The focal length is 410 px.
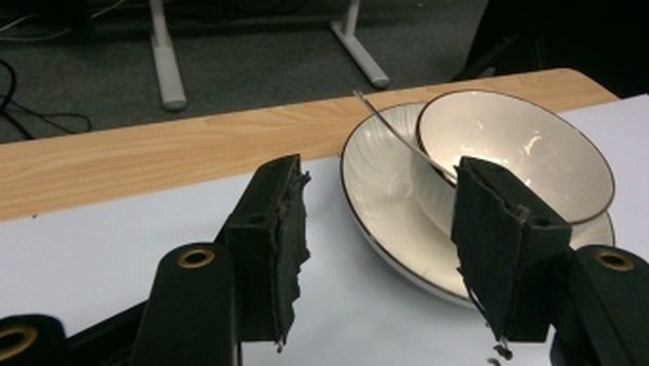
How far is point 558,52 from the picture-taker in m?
1.201

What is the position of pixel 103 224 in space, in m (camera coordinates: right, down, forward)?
(-0.132, 0.025, 0.251)

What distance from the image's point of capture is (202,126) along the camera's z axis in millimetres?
355

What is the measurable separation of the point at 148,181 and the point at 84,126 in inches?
44.35

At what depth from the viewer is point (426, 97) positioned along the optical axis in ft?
1.426

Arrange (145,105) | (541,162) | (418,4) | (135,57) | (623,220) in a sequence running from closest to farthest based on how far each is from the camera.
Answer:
(541,162) < (623,220) < (145,105) < (135,57) < (418,4)

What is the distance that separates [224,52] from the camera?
5.361ft

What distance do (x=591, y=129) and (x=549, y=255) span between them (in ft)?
1.299

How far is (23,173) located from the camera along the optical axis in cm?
29.5

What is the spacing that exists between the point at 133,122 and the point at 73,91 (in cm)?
26.3

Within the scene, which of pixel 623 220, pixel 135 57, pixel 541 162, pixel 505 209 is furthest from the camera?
pixel 135 57

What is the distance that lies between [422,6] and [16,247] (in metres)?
2.363

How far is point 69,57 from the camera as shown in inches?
58.55

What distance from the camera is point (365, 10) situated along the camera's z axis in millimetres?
2103

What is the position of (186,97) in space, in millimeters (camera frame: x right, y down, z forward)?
(-463, -289, 1404)

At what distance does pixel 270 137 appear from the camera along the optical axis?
35.5cm

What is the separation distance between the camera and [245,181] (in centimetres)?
28.8

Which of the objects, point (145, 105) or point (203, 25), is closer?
point (145, 105)

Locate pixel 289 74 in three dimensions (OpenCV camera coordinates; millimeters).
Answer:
(-132, -413, 1574)

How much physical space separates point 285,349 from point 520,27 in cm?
141.2

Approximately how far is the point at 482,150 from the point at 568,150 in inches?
2.05

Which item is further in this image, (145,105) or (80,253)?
(145,105)
